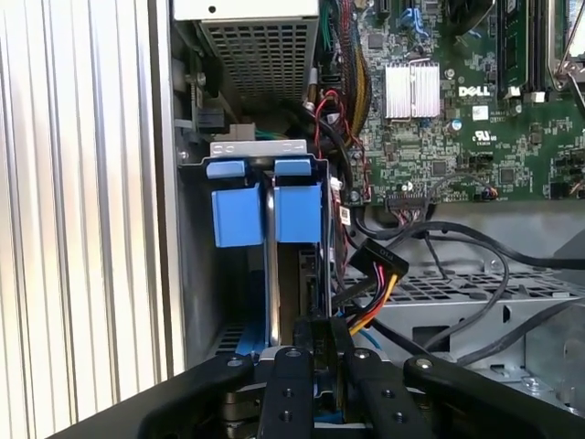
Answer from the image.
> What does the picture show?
A black robot gripper reaches into an open Dell computer case with a green circuit board, cables and blue plastic brackets, beside a ridged pale surface.
> What's the distance between the spot at pixel <212, 103> and the spot at pixel <409, 43>? Give it in m.
0.191 m
> How much distance lies between the spot at pixel <519, 358> and the point at pixel <298, 200>, point to point? Give it in m.
0.180 m
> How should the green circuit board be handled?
Gently, by its edges, with power off.
> distance from camera to the point at pixel <298, 200>? Give it in m.
0.166 m
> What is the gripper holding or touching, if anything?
It's unclear; its tips are near the cables and blue brackets.
